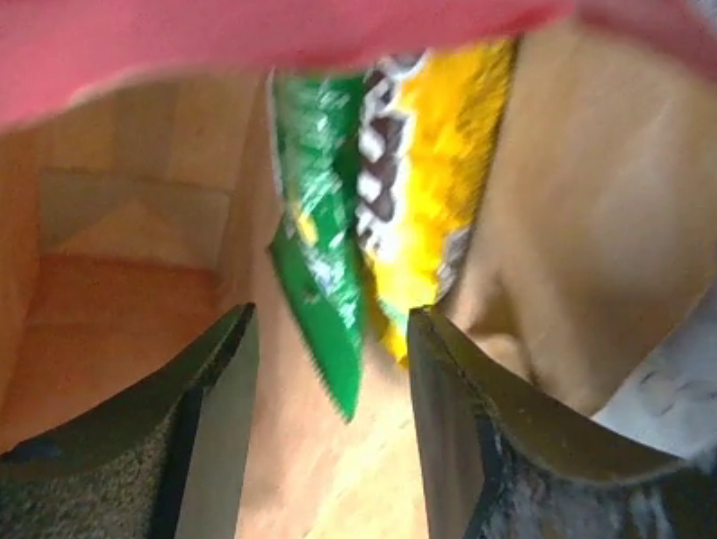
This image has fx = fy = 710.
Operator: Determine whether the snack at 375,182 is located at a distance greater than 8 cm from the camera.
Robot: Yes.
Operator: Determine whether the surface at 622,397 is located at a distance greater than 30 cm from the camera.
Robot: No.
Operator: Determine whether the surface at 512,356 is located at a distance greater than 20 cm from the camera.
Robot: No.
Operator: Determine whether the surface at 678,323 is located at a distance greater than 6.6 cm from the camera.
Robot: Yes.
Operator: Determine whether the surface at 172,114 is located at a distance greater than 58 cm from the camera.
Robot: No.
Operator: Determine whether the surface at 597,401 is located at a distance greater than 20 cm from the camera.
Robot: No.
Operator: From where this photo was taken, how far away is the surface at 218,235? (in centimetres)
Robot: Roughly 36.8 cm.
